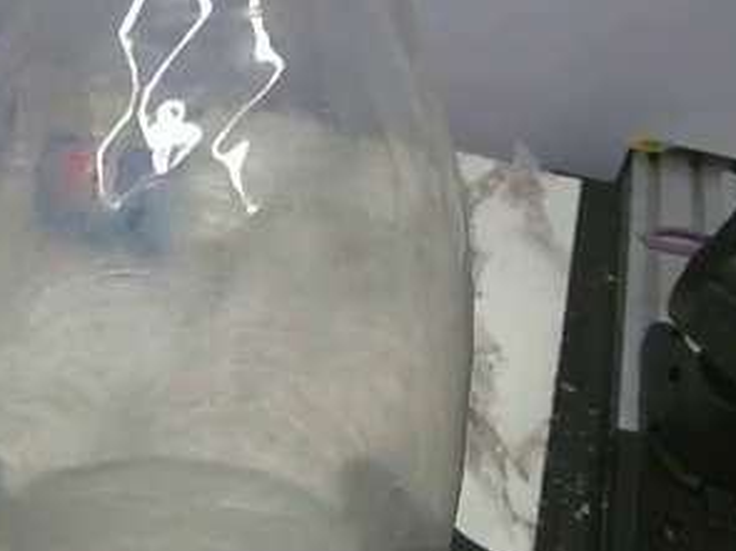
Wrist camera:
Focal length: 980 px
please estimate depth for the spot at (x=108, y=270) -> Approx. 7.2 cm.
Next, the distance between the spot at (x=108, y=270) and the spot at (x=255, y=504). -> Approx. 2.2 cm.
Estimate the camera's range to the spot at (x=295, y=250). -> Approx. 7.6 cm.
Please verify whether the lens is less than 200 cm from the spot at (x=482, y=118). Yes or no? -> Yes.
